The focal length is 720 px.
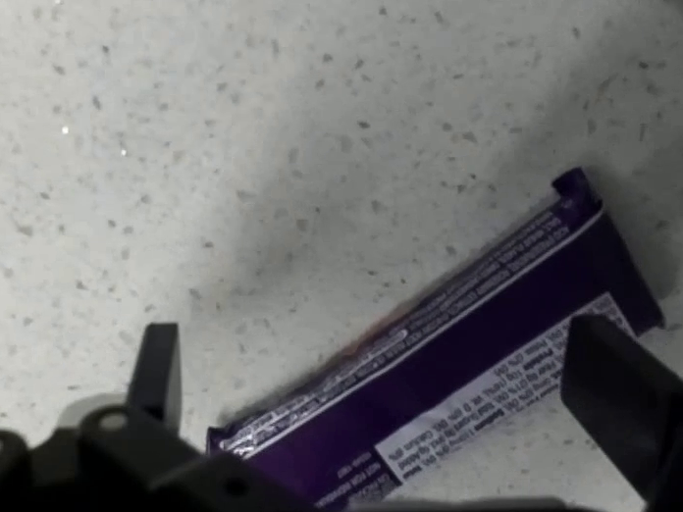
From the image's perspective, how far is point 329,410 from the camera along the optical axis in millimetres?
186

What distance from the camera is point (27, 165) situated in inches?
6.55

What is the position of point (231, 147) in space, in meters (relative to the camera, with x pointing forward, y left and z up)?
(0.175, 0.027, 0.027)

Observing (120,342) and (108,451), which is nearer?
(108,451)

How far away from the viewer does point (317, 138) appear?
0.179m

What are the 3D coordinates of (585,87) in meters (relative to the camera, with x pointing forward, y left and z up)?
(0.188, -0.059, 0.042)

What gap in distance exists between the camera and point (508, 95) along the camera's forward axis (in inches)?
7.29

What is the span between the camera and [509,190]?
0.194 metres

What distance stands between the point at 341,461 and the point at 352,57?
0.338 feet

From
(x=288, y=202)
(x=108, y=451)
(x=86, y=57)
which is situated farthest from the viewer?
(x=288, y=202)

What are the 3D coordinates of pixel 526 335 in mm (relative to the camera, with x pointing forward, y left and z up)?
(189, -46, -20)

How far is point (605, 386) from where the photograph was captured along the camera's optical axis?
15.1 centimetres

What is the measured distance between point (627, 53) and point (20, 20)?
0.145 meters

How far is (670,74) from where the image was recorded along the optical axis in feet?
0.629

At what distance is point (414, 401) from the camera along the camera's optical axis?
0.618ft

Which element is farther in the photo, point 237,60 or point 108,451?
point 237,60

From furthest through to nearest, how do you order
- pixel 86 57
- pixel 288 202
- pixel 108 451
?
pixel 288 202 > pixel 86 57 > pixel 108 451

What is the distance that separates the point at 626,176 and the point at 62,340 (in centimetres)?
15.5

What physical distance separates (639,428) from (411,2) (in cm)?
10.4

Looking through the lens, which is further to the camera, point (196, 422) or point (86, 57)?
point (196, 422)

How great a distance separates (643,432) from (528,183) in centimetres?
7.6

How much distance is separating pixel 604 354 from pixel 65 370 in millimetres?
132

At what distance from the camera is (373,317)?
19.9cm
